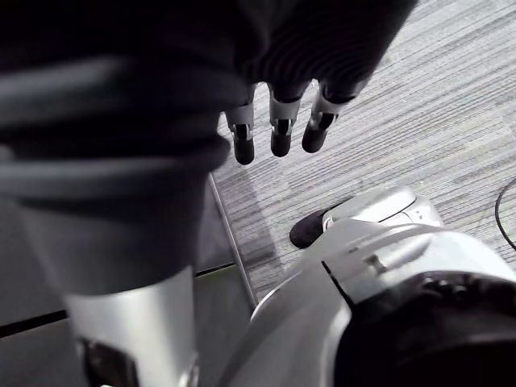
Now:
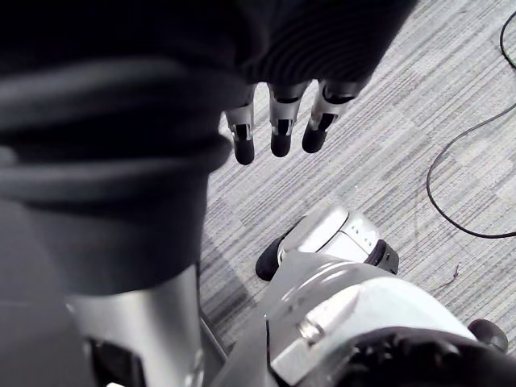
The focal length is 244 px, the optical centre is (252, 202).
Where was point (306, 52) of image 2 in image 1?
on the gripper
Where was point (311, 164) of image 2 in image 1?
[380, 145]
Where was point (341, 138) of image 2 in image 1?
[423, 126]
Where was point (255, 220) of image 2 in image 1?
[303, 187]
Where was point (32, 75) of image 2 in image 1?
on the gripper
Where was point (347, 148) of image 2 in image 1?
[426, 139]
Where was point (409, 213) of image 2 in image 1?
[470, 225]
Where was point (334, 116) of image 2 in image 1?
on the gripper
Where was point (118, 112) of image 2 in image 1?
on the gripper
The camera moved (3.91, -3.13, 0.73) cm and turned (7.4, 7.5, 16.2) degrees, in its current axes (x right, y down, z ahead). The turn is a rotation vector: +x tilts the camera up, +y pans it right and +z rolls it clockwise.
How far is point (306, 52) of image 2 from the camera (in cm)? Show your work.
Same point in image 1: it moves with the camera, so can't triangulate
Depth ~ 7.0 cm
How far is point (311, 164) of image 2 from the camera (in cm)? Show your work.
Same point in image 1: (380, 145)
Lens distortion: small
Corrected for the turn = (380, 145) rotated by (-7.4, -7.5, -16.2) degrees = (324, 153)
Parallax in x = 324 - 311 = 13 px
Pixels from centre = 324 - 252 = 72 px
Depth = (focal length * move right - pixels from centre * move ahead) / parallax = (244 * 3.91 - 72 * 0.73) / 13 = (954.04 - 52.56) / 13 = 901.48 / 13 = 69.3 cm
